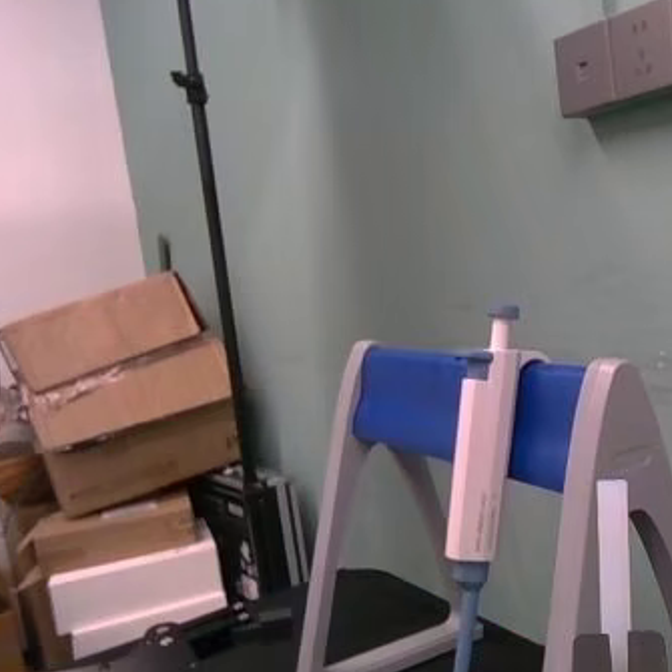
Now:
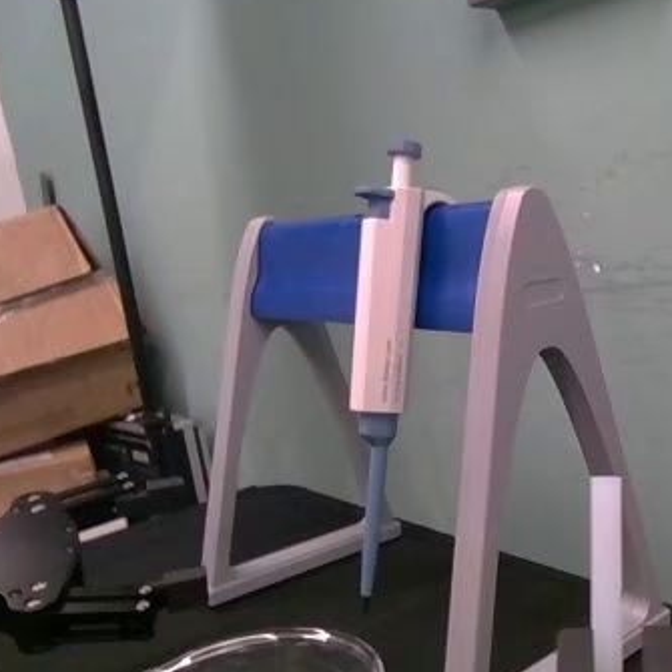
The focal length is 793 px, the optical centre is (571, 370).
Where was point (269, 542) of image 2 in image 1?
[363, 639]
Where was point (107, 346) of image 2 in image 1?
[211, 403]
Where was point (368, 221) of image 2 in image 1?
[468, 381]
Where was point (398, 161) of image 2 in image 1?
[496, 323]
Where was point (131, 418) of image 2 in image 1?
[228, 471]
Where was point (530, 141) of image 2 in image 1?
[617, 244]
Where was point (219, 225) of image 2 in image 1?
[318, 297]
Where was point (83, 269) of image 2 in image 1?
[193, 331]
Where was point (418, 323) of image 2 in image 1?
[511, 474]
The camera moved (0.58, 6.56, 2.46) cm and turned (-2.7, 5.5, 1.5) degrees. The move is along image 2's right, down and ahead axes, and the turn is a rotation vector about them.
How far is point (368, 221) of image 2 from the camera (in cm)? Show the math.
Same point in image 1: (468, 381)
Lens distortion: small
Without the rotation = (468, 381) rotated by (2.7, -5.5, -1.5) degrees = (389, 347)
Shift in y = 347 − 221 = 126 px
Pixels from centre = 347 − 370 = -23 px
Depth = (focal length × move down − pixels from centre × move ahead) ÷ shift = (793 × 6.56 − (-23) × 2.46) ÷ 126 = (5202.08 − (-56.58)) ÷ 126 = 5258.66 ÷ 126 = 41.7 cm
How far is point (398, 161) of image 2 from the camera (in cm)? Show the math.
Same point in image 1: (496, 323)
Lens distortion: small
Without the rotation = (496, 323) rotated by (2.7, -5.5, -1.5) degrees = (416, 287)
Shift in y = 287 − 161 = 126 px
Pixels from centre = 287 − 370 = -83 px
Depth = (focal length × move down − pixels from centre × move ahead) ÷ shift = (793 × 6.56 − (-83) × 2.46) ÷ 126 = (5202.08 − (-204.18)) ÷ 126 = 5406.26 ÷ 126 = 42.9 cm
